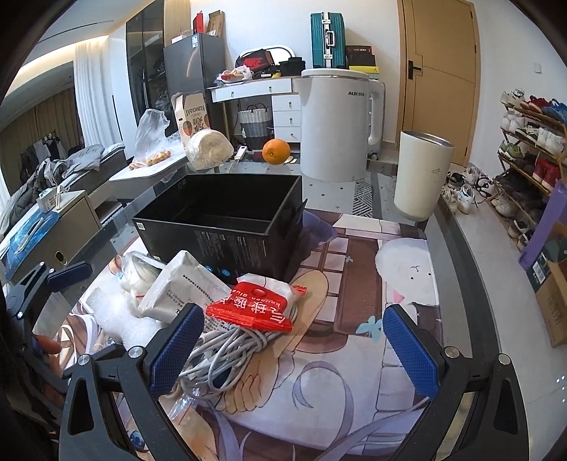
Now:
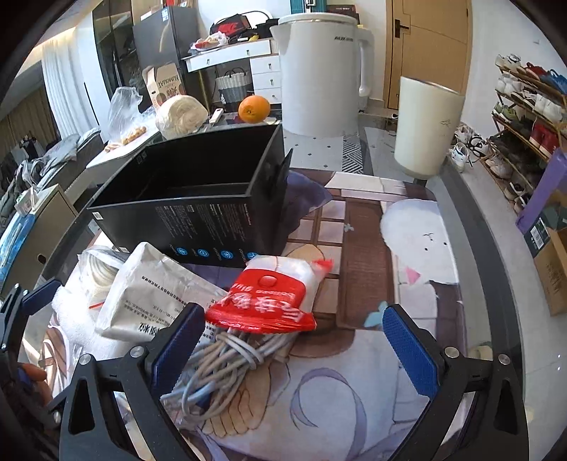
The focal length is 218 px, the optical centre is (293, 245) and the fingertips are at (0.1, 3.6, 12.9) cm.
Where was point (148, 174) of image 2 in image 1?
[184, 200]
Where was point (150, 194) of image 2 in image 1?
[185, 217]
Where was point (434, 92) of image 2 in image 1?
[426, 145]
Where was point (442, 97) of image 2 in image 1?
[433, 149]
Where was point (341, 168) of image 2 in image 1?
[351, 209]
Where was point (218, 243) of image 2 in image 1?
[239, 266]
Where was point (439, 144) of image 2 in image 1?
[431, 190]
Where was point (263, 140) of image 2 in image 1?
[284, 189]
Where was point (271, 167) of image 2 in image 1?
[288, 212]
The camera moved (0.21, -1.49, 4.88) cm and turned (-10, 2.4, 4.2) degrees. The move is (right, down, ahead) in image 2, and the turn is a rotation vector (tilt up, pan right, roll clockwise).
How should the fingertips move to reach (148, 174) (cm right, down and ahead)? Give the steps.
In image 1: (184, 200)
Lens distortion: too large to triangulate
Depth by eye ~ 20.9 cm
Right of the camera ~ -17.5 cm
Down from the camera ~ -8.6 cm
From the fingertips = (right, down, depth) - fingertips = (-17.5, -8.6, 20.9) - (0.1, 3.6, 12.9) = (-17.6, -12.2, 8.0) cm
Would closing now pinch that exact spot? no
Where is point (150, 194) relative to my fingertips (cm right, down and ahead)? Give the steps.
In image 1: (185, 217)
Lens distortion: too large to triangulate
Depth by eye ~ 21.8 cm
Right of the camera ~ -17.5 cm
Down from the camera ~ -6.2 cm
From the fingertips = (right, down, depth) - fingertips = (-17.5, -6.2, 21.8) - (0.1, 3.6, 12.9) = (-17.6, -9.8, 8.9) cm
Would closing now pinch that exact spot? no
